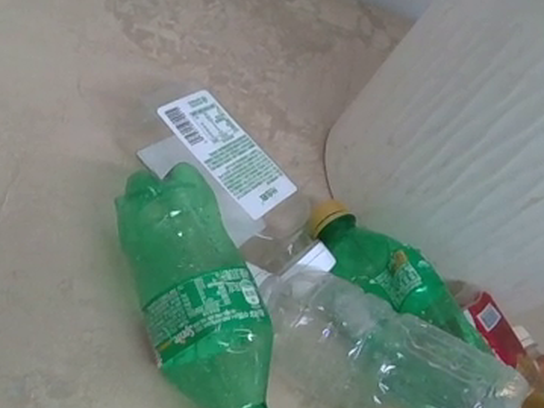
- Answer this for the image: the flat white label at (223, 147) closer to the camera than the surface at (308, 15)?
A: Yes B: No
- A
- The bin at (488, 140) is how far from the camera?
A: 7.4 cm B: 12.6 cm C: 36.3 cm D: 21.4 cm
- C
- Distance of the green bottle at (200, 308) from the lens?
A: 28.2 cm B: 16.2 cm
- A
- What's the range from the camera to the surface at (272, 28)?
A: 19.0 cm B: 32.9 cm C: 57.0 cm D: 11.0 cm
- C
